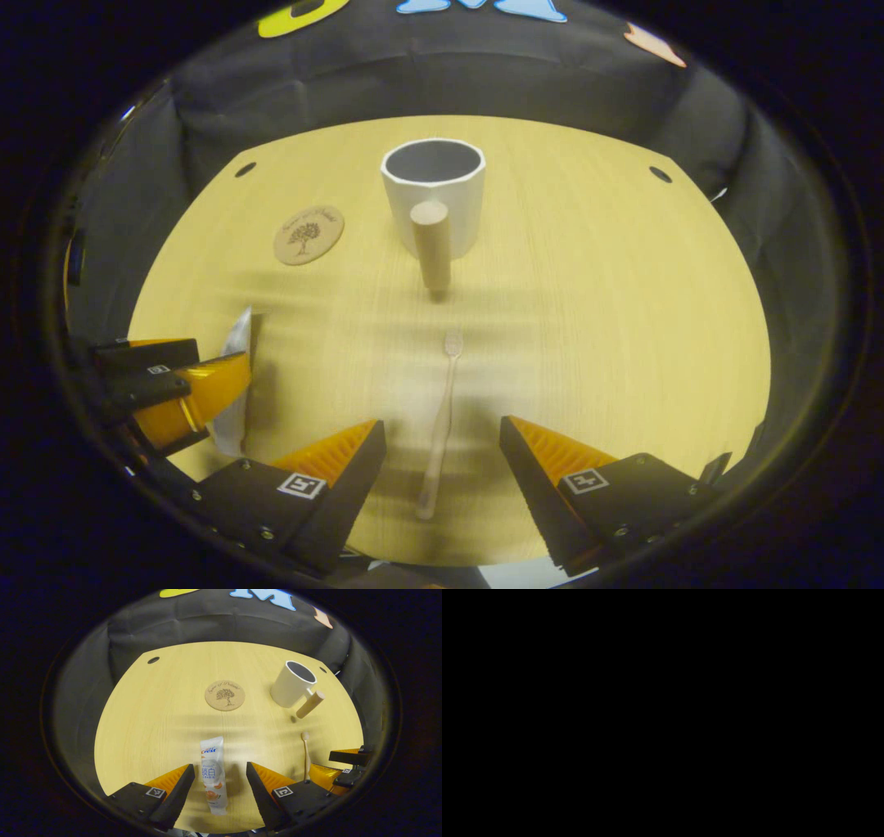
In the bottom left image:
What's the range from the camera to the round cork coaster located at [224, 695]?

265mm

Would you say the spot at [146, 751] or the pale wood table located at [154, 726] is farther from the camera?

The pale wood table located at [154, 726]

Let me know the depth of the spot at [249, 751].

193mm

what is distance of the toothbrush located at [308, 761] to the camera

168mm

Guess how far the spot at [205, 737] is from the lens.

206mm

